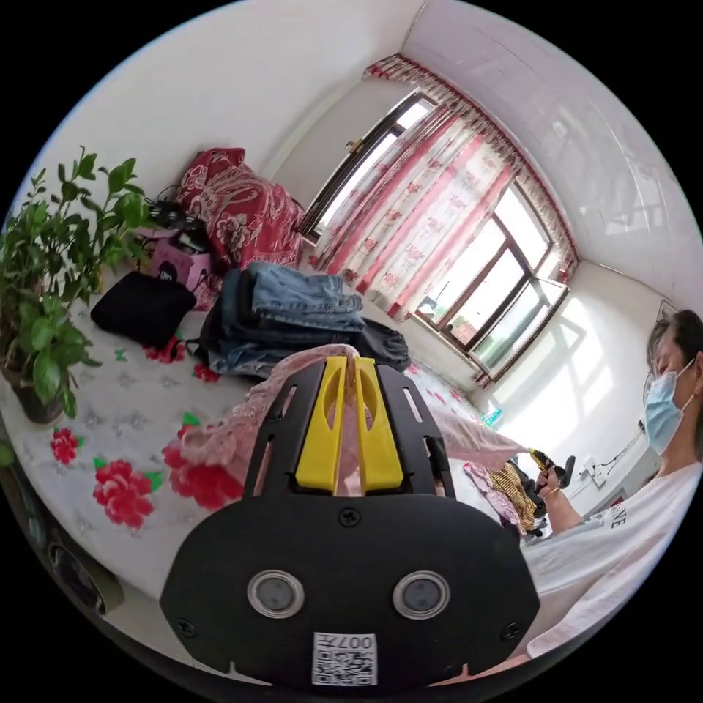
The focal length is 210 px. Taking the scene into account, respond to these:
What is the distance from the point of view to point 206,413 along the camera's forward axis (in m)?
0.474

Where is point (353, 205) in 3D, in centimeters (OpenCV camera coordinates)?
(-0.8, -125.9, 143.4)

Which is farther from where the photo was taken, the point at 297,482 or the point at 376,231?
the point at 376,231

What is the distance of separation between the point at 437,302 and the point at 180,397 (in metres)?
2.654

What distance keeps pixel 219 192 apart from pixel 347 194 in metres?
1.248

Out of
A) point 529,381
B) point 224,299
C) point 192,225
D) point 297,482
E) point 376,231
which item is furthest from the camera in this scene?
point 529,381

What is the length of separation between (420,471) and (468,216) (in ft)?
7.467

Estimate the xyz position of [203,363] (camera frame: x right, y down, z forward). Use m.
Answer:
(-0.503, 0.019, 0.578)

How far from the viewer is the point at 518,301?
7.876 feet

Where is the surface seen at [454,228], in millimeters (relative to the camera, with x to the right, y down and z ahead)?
(954, -1226, 1601)

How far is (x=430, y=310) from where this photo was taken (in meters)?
2.468

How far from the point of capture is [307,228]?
128.2 centimetres

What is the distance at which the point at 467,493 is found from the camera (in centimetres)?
93.9

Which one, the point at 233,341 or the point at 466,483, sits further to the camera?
the point at 466,483

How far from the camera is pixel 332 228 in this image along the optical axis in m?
1.557

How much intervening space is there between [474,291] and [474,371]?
1137 millimetres

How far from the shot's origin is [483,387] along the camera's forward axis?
2.751m

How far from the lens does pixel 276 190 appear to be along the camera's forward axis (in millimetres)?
837

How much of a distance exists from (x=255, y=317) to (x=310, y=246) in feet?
4.759

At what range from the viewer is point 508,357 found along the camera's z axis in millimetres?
2521

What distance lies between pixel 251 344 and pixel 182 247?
0.610 m

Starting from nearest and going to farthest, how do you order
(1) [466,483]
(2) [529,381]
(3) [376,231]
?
(1) [466,483], (3) [376,231], (2) [529,381]

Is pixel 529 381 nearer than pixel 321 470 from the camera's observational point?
No
